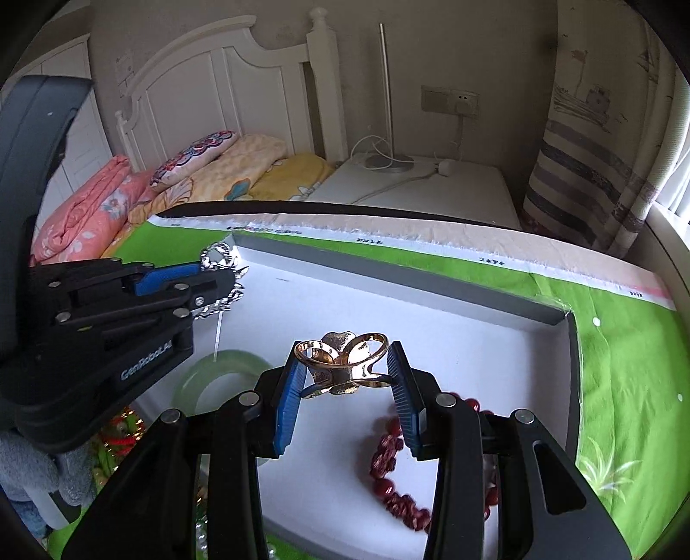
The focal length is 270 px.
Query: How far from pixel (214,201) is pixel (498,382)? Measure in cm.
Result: Around 42.5 cm
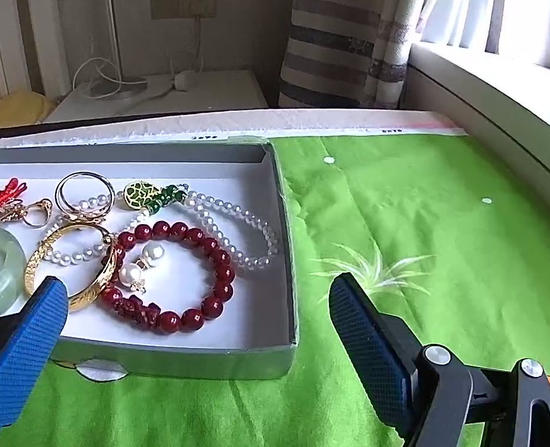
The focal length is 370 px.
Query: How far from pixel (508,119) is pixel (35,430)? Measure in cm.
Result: Around 46.3 cm
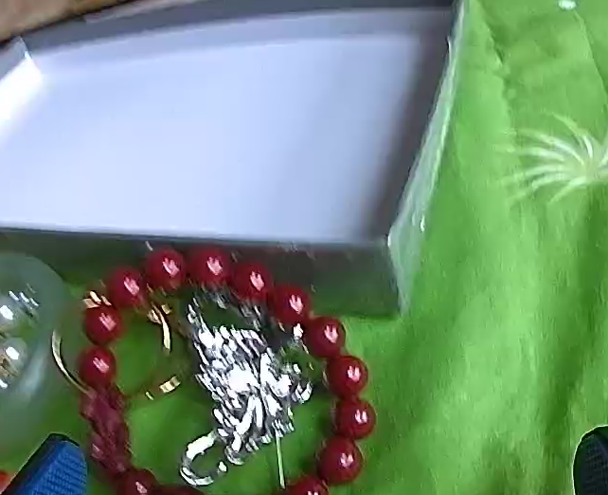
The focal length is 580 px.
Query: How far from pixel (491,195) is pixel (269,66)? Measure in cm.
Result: Around 14.2 cm
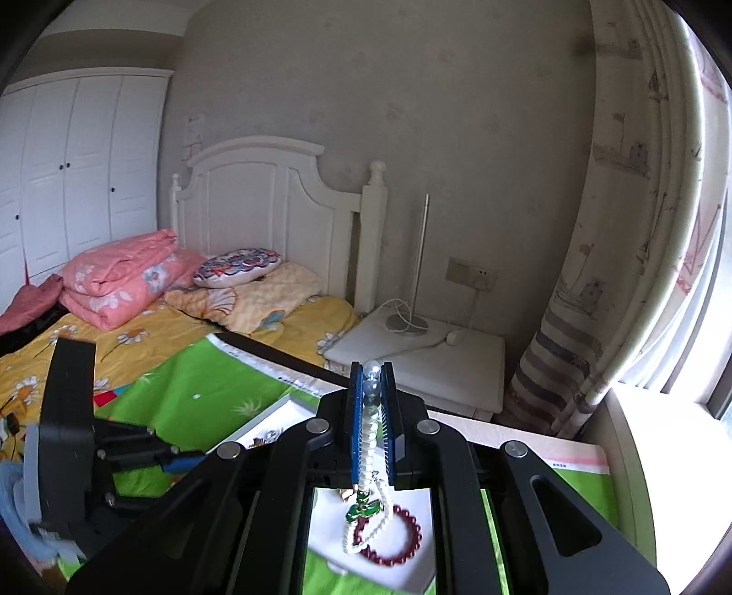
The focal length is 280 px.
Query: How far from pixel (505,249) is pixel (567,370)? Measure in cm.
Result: Around 47.4 cm
